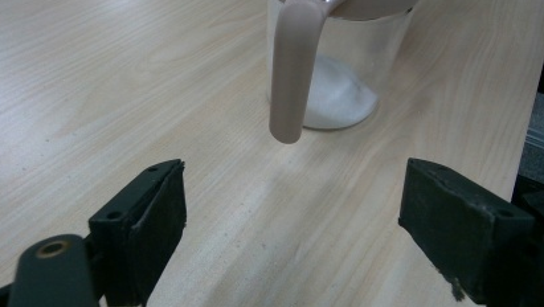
Euclidean distance the jar at 351,74 to the surface at 209,159: 95 mm.
Euclidean distance the surface at 380,265 to the surface at 493,147: 117 mm.
Euclidean distance the surface at 101,201 to the surface at 359,271: 138 mm.
Euclidean distance the surface at 433,135 to the surface at 491,142: 37 mm.
more remote of the surface at 380,265 and the surface at 209,159: The surface at 209,159.
the jar at 351,74 distance to camera: 157 mm.
the surface at 101,201 range from camera: 155 mm.
distance camera to the surface at 493,147: 184 mm.
